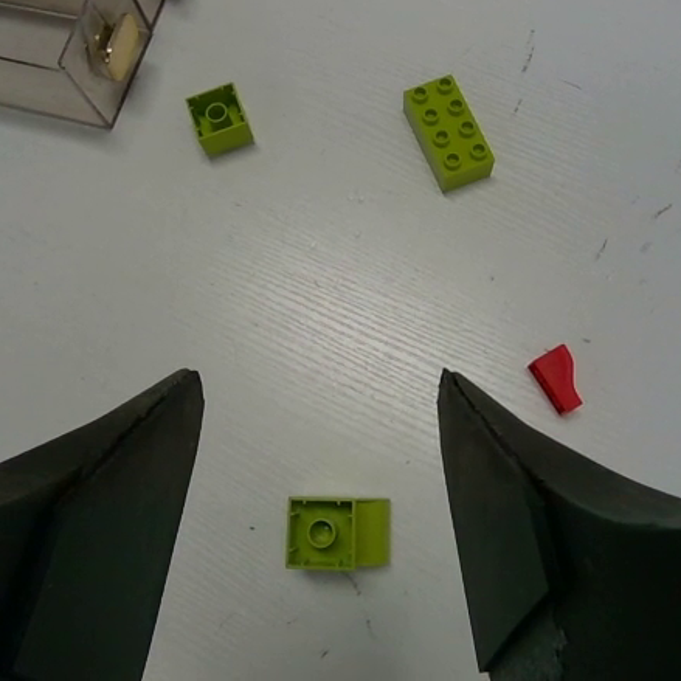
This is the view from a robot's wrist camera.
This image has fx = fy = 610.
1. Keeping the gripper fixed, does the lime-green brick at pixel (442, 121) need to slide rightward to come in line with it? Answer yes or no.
No.
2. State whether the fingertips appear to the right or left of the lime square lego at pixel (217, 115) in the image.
Right.
